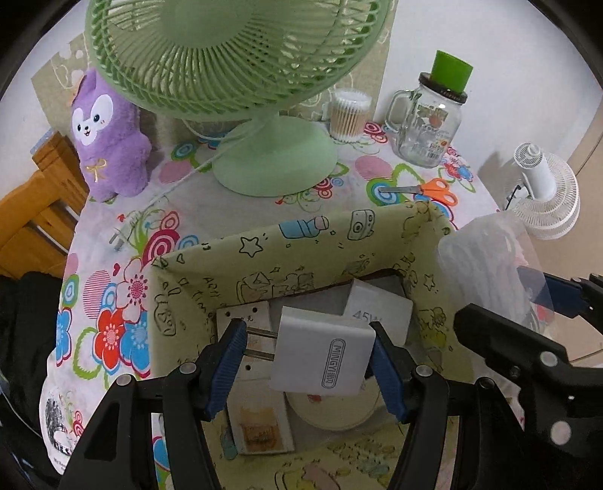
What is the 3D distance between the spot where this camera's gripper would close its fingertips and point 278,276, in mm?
38

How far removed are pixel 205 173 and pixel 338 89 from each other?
0.775 ft

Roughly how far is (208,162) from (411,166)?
11.59 inches

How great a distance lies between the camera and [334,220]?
0.425ft

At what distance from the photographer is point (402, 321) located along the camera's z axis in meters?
0.168

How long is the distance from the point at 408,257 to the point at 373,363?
0.358 ft

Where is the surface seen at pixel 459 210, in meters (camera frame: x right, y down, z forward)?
(0.223, -0.075, 0.270)

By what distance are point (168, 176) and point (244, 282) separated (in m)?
0.252

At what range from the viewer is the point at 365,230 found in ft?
0.448

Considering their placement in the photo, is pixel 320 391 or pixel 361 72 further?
pixel 361 72

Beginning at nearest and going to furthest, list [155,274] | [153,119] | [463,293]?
[463,293] < [155,274] < [153,119]

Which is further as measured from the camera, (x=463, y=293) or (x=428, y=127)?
(x=428, y=127)

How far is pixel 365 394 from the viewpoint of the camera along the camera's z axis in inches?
5.23

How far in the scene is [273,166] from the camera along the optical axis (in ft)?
0.865

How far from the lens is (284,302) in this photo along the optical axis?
0.197 meters

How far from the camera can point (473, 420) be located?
48 millimetres

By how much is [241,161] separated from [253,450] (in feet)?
0.997

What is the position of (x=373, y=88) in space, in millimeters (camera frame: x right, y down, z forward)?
(120, -303, 302)

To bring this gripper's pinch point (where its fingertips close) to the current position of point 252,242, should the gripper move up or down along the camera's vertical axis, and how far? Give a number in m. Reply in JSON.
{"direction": "up", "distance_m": 0.046}

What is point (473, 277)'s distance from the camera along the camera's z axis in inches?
2.97

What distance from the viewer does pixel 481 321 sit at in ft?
0.219

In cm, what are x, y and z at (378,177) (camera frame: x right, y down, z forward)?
(10.1, -11.6, 28.7)

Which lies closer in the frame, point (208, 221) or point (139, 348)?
point (139, 348)

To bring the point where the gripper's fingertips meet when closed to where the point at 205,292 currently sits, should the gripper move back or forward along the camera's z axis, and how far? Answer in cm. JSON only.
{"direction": "forward", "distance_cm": 2.3}

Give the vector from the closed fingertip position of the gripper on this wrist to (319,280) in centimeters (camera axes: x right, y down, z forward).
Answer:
(1.2, -2.1, 4.9)

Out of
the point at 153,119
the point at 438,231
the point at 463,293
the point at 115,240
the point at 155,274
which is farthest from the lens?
the point at 153,119

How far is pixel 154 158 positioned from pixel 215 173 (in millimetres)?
147
